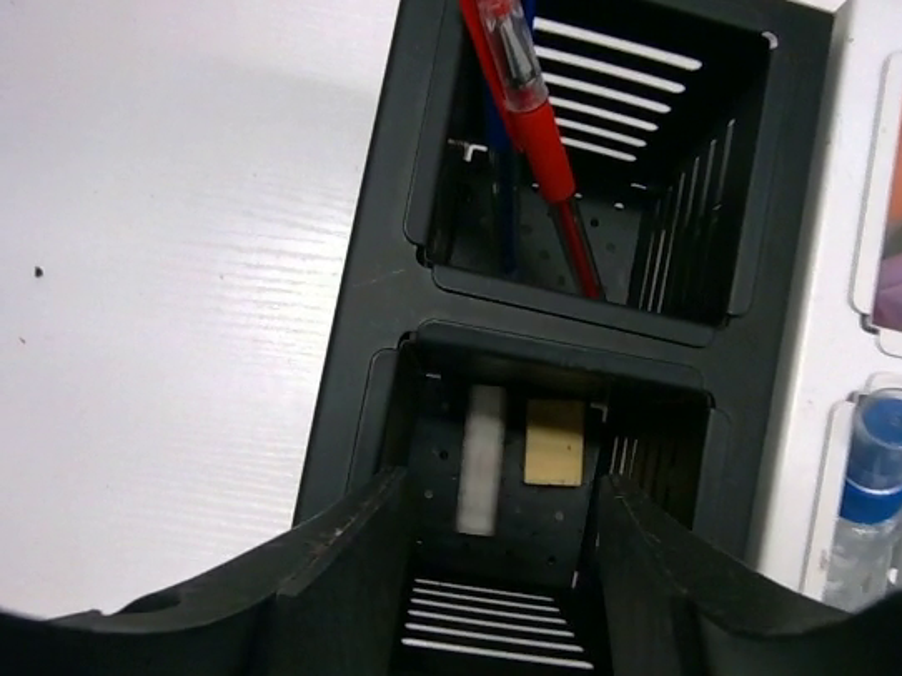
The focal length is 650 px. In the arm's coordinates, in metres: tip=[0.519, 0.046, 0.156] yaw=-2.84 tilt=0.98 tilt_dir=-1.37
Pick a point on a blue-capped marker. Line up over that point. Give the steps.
Blue-capped marker: at (872, 483)
Going straight down, the gripper lands at: (470, 476)
Gap right in the picture: about 0.095 m
Gap up in the picture: about 0.001 m
Picture right, in the arm's axes = (cos(yaw), sin(yaw)) = (cos(-2.84), sin(-2.84)) = (-0.955, -0.297)
Picture up, in the arm's axes = (-sin(yaw), cos(yaw)) = (0.297, -0.955)
Move = gap right * picture right + gap up * picture up = 0.095 * (-0.955, -0.297) + 0.001 * (0.297, -0.955) = (-0.090, -0.029) m
Target = tip + move = (0.519, 0.046) + (-0.090, -0.029) = (0.429, 0.017) m
Distance to move = sqrt((-0.090)^2 + (-0.029)^2) = 0.095 m
Lined up before moving (within 0.02 m)? 0.095 >= 0.02, so no
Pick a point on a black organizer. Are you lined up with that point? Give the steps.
Black organizer: at (375, 358)
Going straight down, the gripper lands at: (470, 476)
Gap right in the picture: about -0.030 m
Gap up in the picture: about 0.028 m
Picture right, in the arm's axes = (cos(yaw), sin(yaw)) = (cos(-2.84), sin(-2.84)) = (-0.955, -0.297)
Picture up, in the arm's axes = (-sin(yaw), cos(yaw)) = (0.297, -0.955)
Move = gap right * picture right + gap up * picture up = -0.030 * (-0.955, -0.297) + 0.028 * (0.297, -0.955) = (0.037, -0.018) m
Target = tip + move = (0.519, 0.046) + (0.037, -0.018) = (0.556, 0.028) m
Distance to move = sqrt(0.037^2 + (-0.018)^2) = 0.041 m
Lined up (within 0.02 m)? 0.041 >= 0.02, so no
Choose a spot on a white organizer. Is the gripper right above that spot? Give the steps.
White organizer: at (819, 400)
Going straight down, the gripper lands at: (470, 476)
Gap right in the picture: about 0.077 m
Gap up in the picture: about 0.021 m
Picture right, in the arm's axes = (cos(yaw), sin(yaw)) = (cos(-2.84), sin(-2.84)) = (-0.955, -0.297)
Picture up, in the arm's axes = (-sin(yaw), cos(yaw)) = (0.297, -0.955)
Move = gap right * picture right + gap up * picture up = 0.077 * (-0.955, -0.297) + 0.021 * (0.297, -0.955) = (-0.067, -0.043) m
Target = tip + move = (0.519, 0.046) + (-0.067, -0.043) = (0.452, 0.003) m
Distance to move = sqrt((-0.067)^2 + (-0.043)^2) = 0.080 m
Lined up (within 0.02 m)? 0.080 >= 0.02, so no
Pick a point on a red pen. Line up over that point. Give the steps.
Red pen: at (536, 134)
Going straight down, the gripper lands at: (470, 476)
Gap right in the picture: about 0.009 m
Gap up in the picture: about 0.090 m
Picture right, in the arm's axes = (cos(yaw), sin(yaw)) = (cos(-2.84), sin(-2.84)) = (-0.955, -0.297)
Picture up, in the arm's axes = (-sin(yaw), cos(yaw)) = (0.297, -0.955)
Move = gap right * picture right + gap up * picture up = 0.009 * (-0.955, -0.297) + 0.090 * (0.297, -0.955) = (0.018, -0.089) m
Target = tip + move = (0.519, 0.046) + (0.018, -0.089) = (0.537, -0.043) m
Distance to move = sqrt(0.018^2 + (-0.089)^2) = 0.091 m
Lined up before moving (within 0.02 m)? 0.091 >= 0.02, so no
